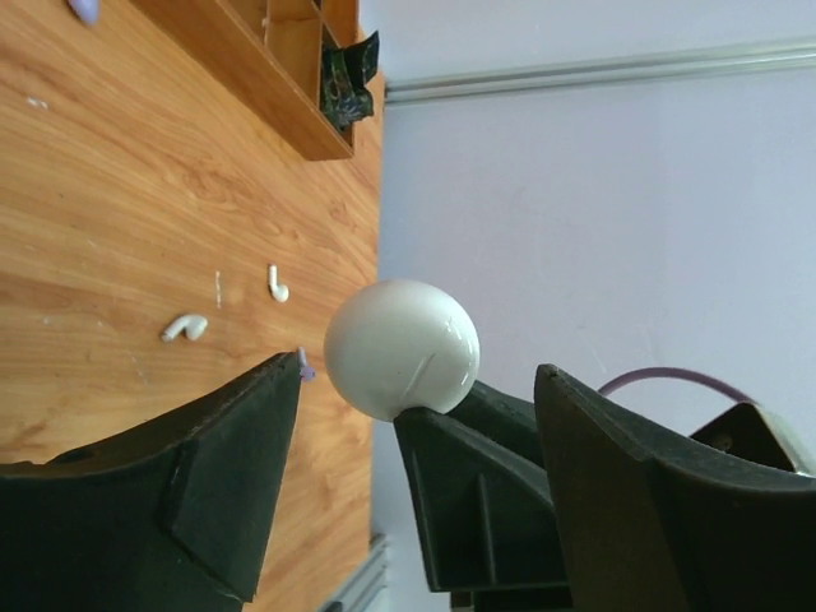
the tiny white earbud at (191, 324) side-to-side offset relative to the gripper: 14.4 cm left
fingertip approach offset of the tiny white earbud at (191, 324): 11.0 cm
